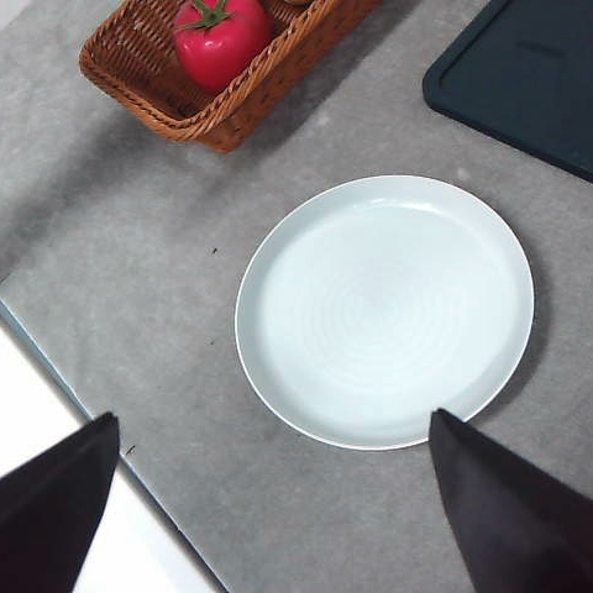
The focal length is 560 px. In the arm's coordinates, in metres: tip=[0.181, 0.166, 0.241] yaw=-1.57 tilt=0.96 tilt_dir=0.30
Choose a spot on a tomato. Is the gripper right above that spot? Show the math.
Tomato: pixel (219, 33)
Going straight down, the gripper lands at: (428, 541)
Gap right in the picture ~ -0.098 m
Gap up in the picture ~ 0.347 m
Picture right, in the arm's axes = (cos(yaw), sin(yaw)) = (cos(-1.57), sin(-1.57)) = (0.001, -1.000)
Picture up, in the arm's axes = (-sin(yaw), cos(yaw)) = (1.000, 0.001)
Move = gap right * picture right + gap up * picture up = -0.098 * (0.001, -1.000) + 0.347 * (1.000, 0.001) = (0.347, 0.098) m
Goal = tip + move = (0.181, 0.166) + (0.347, 0.098) = (0.528, 0.264) m
Distance to move = sqrt(0.347**2 + 0.098**2) = 0.361 m
Lined up (within 0.02 m)? 0.361 >= 0.02, so no
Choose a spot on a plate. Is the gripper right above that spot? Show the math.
Plate: pixel (383, 314)
Going straight down, the gripper lands at: (428, 541)
Gap right in the picture ~ -0.009 m
Gap up in the picture ~ 0.132 m
Picture right, in the arm's axes = (cos(yaw), sin(yaw)) = (cos(-1.57), sin(-1.57)) = (0.001, -1.000)
Picture up, in the arm's axes = (-sin(yaw), cos(yaw)) = (1.000, 0.001)
Move = gap right * picture right + gap up * picture up = -0.009 * (0.001, -1.000) + 0.132 * (1.000, 0.001) = (0.132, 0.009) m
Goal = tip + move = (0.181, 0.166) + (0.132, 0.009) = (0.313, 0.175) m
Distance to move = sqrt(0.132**2 + 0.009**2) = 0.132 m
Lined up (within 0.02 m)? 0.132 >= 0.02, so no
